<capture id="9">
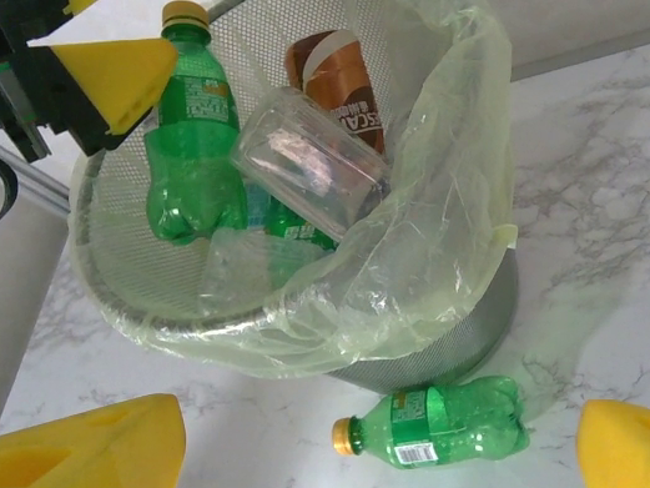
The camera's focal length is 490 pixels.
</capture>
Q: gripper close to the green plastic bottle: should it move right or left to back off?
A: left
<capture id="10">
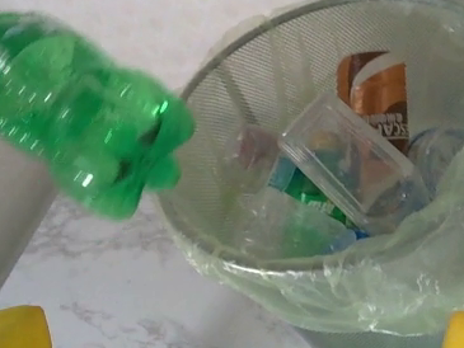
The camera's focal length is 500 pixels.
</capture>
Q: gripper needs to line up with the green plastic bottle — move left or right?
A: left
